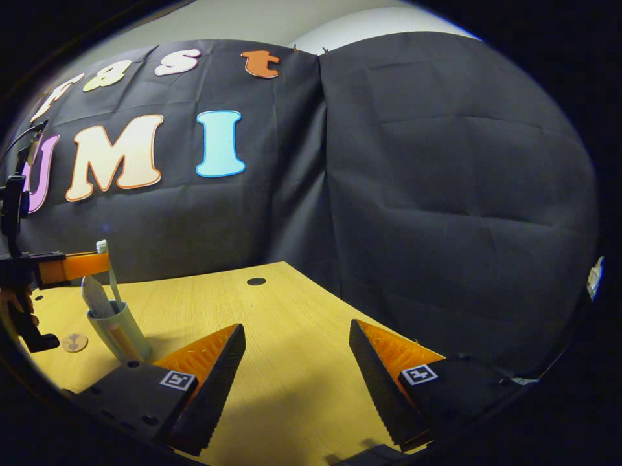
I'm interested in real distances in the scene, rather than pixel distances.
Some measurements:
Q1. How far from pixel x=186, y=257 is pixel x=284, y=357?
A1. roughly 51.0 centimeters

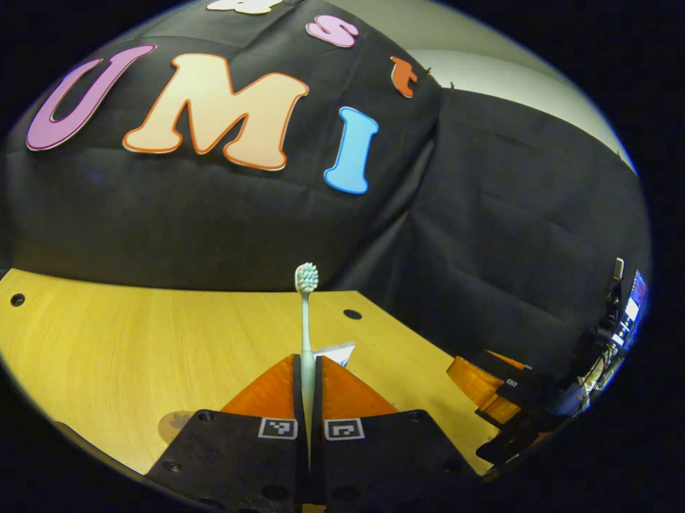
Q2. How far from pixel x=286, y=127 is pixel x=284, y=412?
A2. roughly 54.6 centimeters

